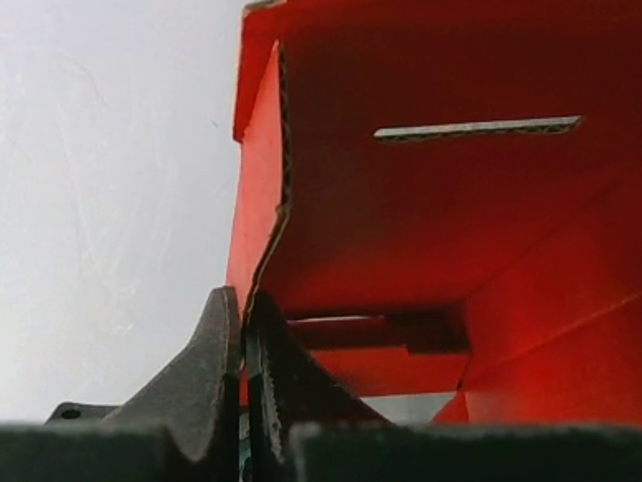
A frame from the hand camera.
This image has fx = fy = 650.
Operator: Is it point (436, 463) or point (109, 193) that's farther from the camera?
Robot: point (109, 193)
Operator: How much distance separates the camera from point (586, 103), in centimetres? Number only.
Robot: 11.9
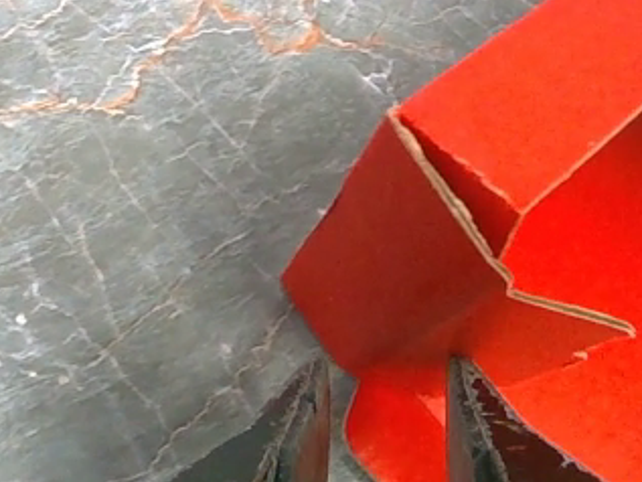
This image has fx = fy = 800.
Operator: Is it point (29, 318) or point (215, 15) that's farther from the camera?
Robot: point (215, 15)
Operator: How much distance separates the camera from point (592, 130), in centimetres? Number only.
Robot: 11.2
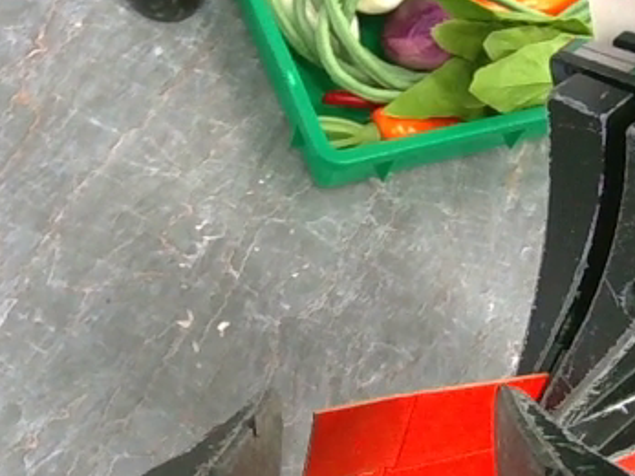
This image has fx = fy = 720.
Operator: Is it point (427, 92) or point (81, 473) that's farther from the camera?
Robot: point (427, 92)
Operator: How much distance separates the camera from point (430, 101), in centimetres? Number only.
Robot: 55.0
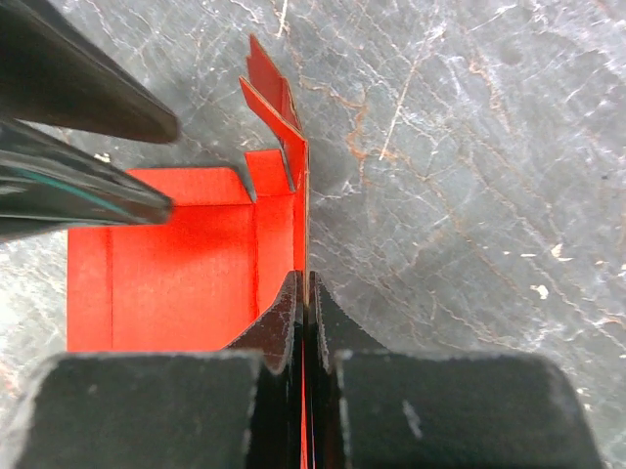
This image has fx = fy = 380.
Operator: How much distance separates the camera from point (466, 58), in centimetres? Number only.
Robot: 21.6
